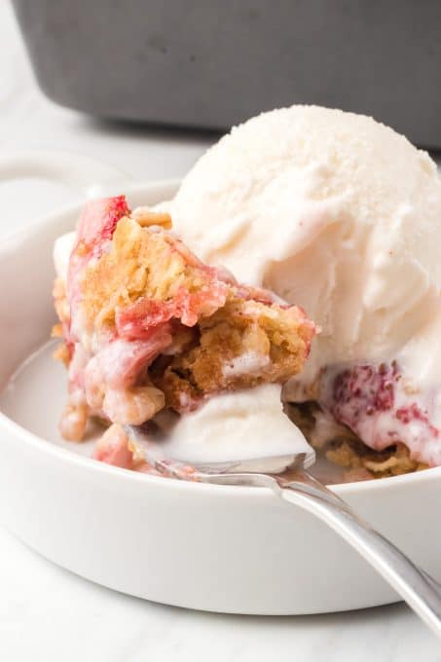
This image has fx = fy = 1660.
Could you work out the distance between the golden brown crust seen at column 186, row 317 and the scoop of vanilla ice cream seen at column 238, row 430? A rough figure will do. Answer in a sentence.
The segment joining the golden brown crust seen at column 186, row 317 and the scoop of vanilla ice cream seen at column 238, row 430 has a length of 1 inch.
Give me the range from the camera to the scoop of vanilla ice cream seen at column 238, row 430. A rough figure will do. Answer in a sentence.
The scoop of vanilla ice cream seen at column 238, row 430 lies at roughly 15 inches from the camera.
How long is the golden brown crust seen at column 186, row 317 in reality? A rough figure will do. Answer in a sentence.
The estimate for the length of the golden brown crust seen at column 186, row 317 is 2 inches.
